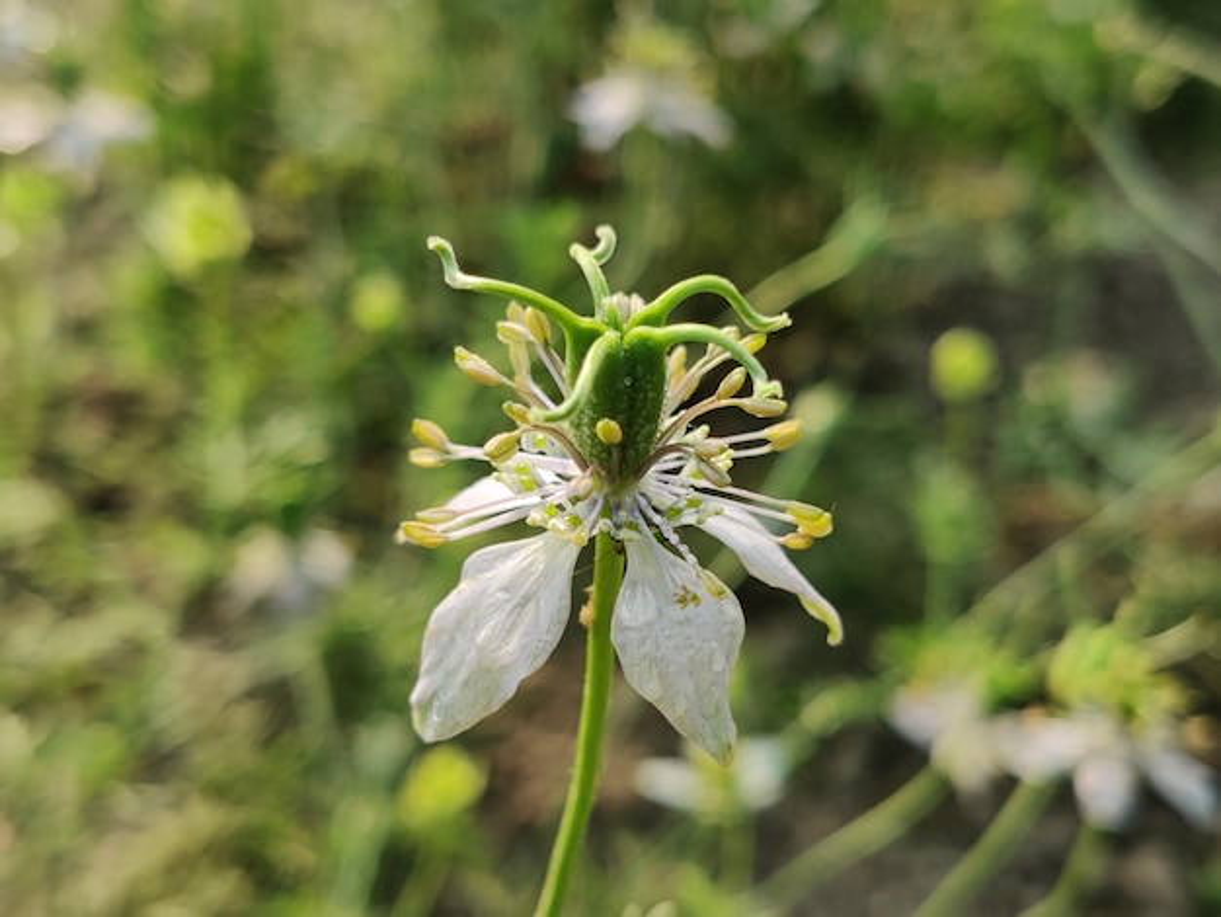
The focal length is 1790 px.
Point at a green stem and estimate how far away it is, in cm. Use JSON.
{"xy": [855, 839], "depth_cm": 19.1}
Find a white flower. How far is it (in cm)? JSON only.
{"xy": [615, 502], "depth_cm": 10.7}
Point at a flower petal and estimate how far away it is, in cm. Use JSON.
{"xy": [679, 642], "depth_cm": 10.3}
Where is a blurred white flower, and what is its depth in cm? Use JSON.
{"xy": [1108, 765], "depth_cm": 16.7}
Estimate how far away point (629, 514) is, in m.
0.107
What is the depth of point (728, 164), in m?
0.243
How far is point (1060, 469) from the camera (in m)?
0.222
